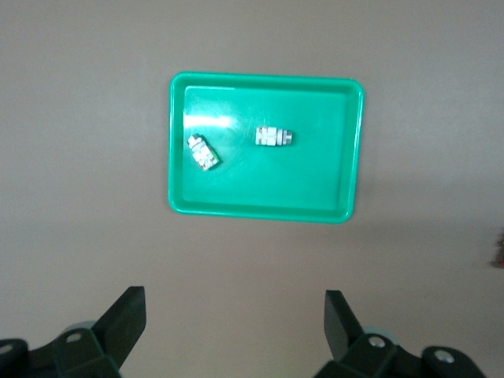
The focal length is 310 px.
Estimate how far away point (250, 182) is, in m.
0.574
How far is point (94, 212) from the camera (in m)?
0.593
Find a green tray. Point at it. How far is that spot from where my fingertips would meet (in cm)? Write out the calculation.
Where the fingertips would meet: pixel (235, 307), depth ≈ 16.4 cm
Green tray: pixel (302, 181), depth ≈ 57.0 cm
Ahead = object depth - fingertip depth = 57.0 - 16.4 = 40.6 cm
Right of the fingertips ≈ 9.9 cm
Down from the fingertips ≈ -8.2 cm
Straight-line distance = sqrt(ahead^2 + right^2 + down^2) = sqrt(40.6^2 + 9.9^2 + (-8.2)^2) = 42.6 cm
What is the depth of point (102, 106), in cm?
56.3
